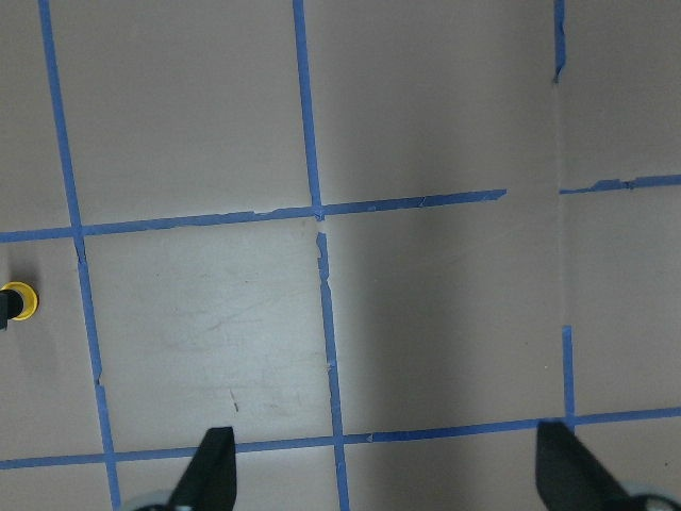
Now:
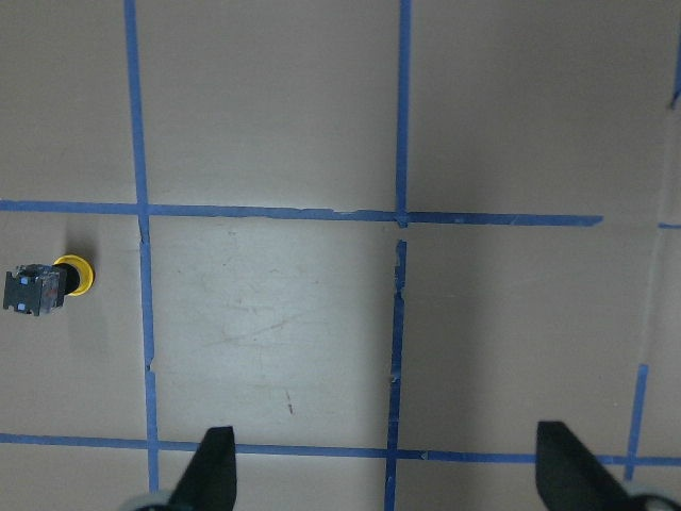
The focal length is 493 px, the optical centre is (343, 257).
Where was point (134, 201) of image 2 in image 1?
[68, 225]
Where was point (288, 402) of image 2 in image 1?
[233, 401]
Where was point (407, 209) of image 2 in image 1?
[322, 203]
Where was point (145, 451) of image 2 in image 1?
[103, 465]
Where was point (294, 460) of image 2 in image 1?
[246, 457]
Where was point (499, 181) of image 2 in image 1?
[403, 168]
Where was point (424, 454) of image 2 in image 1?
[369, 437]
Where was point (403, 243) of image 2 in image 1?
[323, 235]
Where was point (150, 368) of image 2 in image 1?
[99, 382]
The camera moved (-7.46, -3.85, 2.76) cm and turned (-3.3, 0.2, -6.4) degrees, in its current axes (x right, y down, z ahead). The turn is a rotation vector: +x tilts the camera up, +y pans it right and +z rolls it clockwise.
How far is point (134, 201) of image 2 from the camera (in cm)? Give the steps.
Same point in image 1: (68, 225)
Lens distortion: small
With the camera's turn undone = (68, 225) rotated by (3.3, -0.2, 6.4) degrees = (71, 165)
Disparity in x = 71 − 134 = -63 px
Pixels from centre = 71 − 343 = -272 px
Depth = (focal length × move right − pixels from centre × move ahead) / disparity = (493 × (-7.46) − (-272) × 2.76) / (-63) = (-3677.78 − (-750.72)) / (-63) = -2927.06 / (-63) = 46.5 cm
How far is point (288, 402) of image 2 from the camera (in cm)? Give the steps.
Same point in image 1: (233, 401)
Lens distortion: small
With the camera's turn undone = (233, 401) rotated by (3.3, -0.2, 6.4) degrees = (219, 358)
Disparity in x = 219 − 288 = -69 px
Pixels from centre = 219 − 343 = -124 px
Depth = (focal length × move right − pixels from centre × move ahead) / disparity = (493 × (-7.46) − (-124) × 2.76) / (-69) = (-3677.78 − (-342.24)) / (-69) = -3335.54 / (-69) = 48.3 cm
